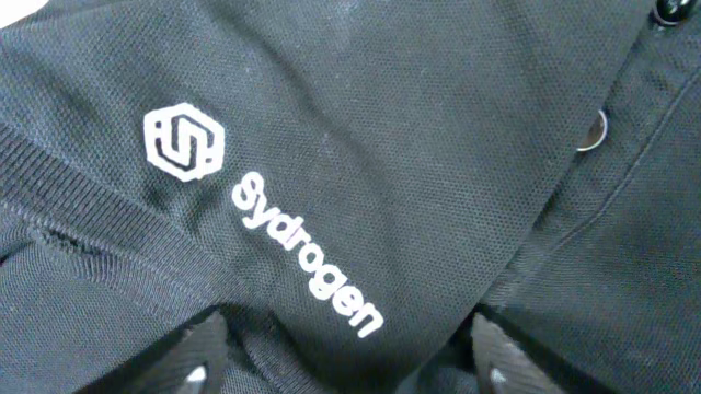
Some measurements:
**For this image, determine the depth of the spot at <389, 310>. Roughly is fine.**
About 10 centimeters.

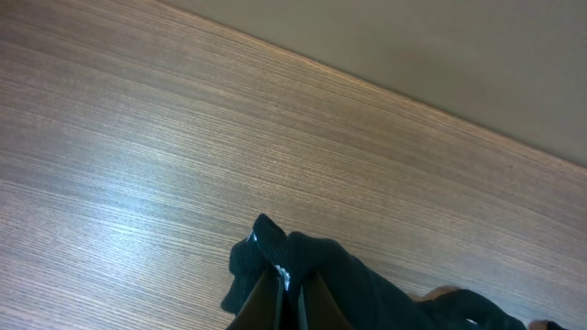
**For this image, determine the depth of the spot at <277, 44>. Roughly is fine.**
About 40 centimeters.

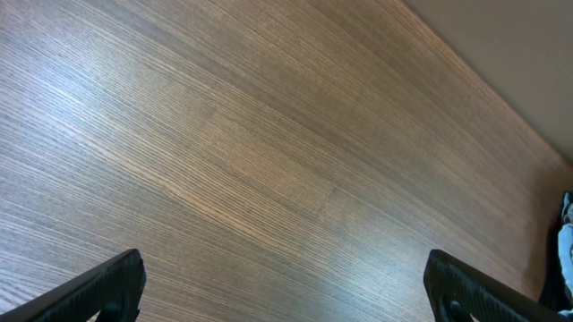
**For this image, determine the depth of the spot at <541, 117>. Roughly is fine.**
About 48 centimeters.

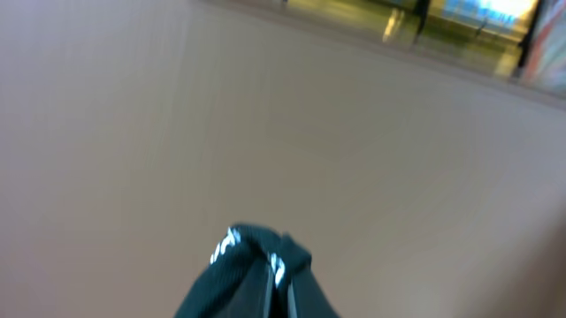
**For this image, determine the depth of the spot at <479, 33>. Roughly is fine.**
About 218 centimeters.

